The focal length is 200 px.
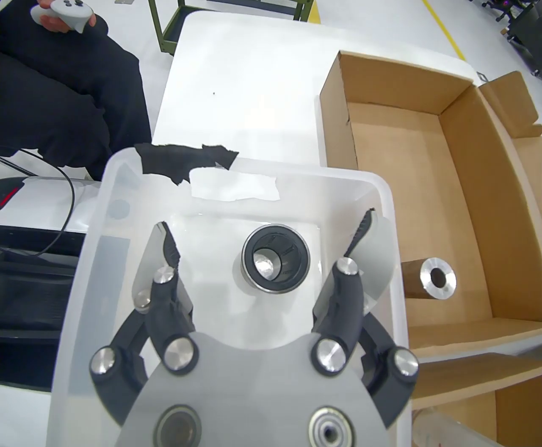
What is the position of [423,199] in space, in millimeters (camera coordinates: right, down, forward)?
(210, -21, 257)

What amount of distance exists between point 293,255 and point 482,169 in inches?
11.66

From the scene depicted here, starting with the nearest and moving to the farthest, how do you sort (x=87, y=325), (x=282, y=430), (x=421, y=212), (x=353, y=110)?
(x=282, y=430), (x=87, y=325), (x=421, y=212), (x=353, y=110)

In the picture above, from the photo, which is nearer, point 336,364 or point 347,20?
point 336,364

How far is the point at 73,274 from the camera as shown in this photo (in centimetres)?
46.7

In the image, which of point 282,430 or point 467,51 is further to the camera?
point 467,51

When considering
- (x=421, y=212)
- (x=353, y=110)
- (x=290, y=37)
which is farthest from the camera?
(x=290, y=37)

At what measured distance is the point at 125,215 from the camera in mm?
150

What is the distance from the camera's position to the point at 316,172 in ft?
0.481

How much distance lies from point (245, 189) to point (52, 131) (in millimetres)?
453

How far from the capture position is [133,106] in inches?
18.68

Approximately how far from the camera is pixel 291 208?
0.203 metres

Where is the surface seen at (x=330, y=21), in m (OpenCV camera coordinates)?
(0.481, -1.399, 1.363)

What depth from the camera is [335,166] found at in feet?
0.786

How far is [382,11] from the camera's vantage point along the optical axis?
150.5 cm

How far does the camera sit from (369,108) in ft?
0.966

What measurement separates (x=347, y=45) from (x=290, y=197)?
0.357 m

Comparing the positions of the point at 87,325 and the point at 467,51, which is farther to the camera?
the point at 467,51

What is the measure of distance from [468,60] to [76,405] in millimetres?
2618

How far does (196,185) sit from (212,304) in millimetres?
117

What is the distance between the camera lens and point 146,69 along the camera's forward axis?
1035 mm

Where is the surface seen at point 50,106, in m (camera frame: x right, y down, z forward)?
(-0.396, -0.202, 0.342)

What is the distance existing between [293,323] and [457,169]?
317mm
